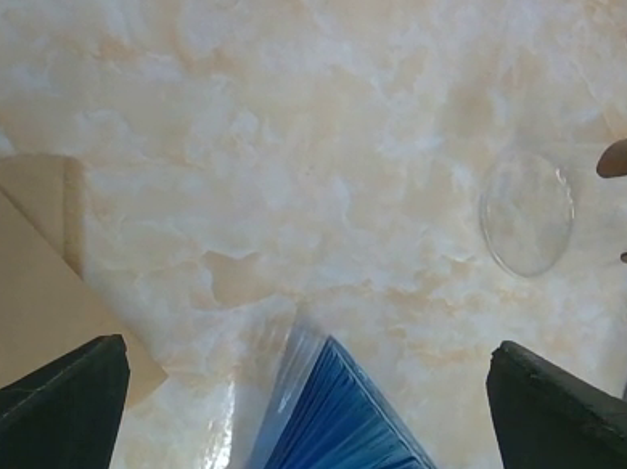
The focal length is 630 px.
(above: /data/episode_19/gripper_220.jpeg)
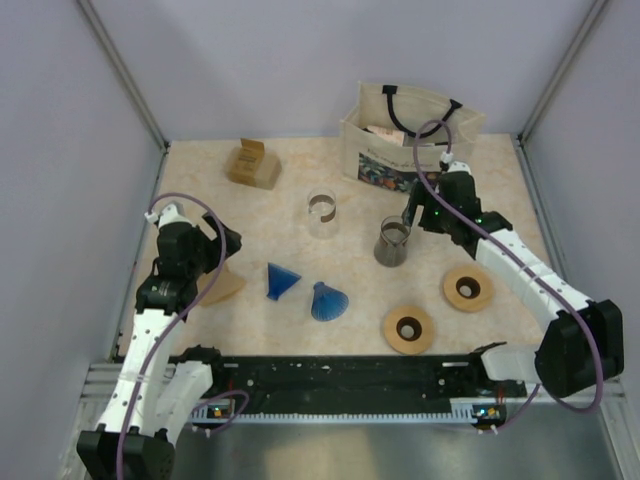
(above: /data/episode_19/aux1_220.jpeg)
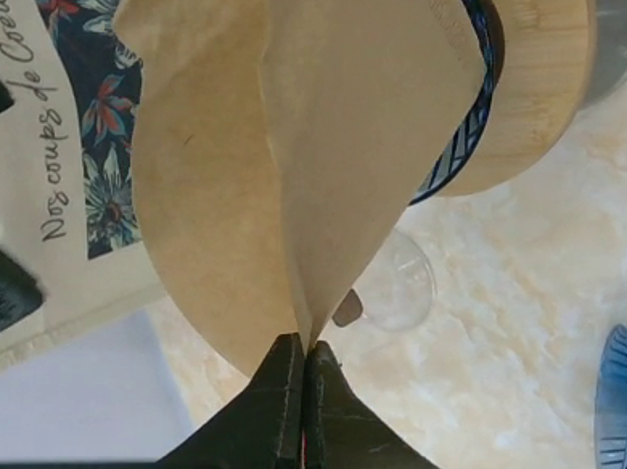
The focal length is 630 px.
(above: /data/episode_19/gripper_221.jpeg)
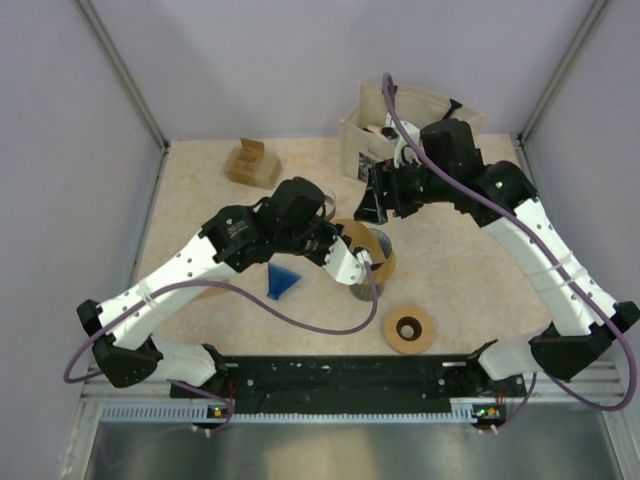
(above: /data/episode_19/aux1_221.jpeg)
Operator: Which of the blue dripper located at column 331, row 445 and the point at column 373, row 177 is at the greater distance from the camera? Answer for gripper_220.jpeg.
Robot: the point at column 373, row 177
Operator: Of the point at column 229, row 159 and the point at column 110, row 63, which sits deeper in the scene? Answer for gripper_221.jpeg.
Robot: the point at column 110, row 63
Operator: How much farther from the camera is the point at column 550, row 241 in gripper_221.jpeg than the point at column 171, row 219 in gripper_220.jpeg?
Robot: 9.1 cm
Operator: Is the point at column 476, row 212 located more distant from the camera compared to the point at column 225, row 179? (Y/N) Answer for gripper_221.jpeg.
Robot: Y
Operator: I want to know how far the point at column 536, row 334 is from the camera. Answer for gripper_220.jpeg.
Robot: about 42.0 cm
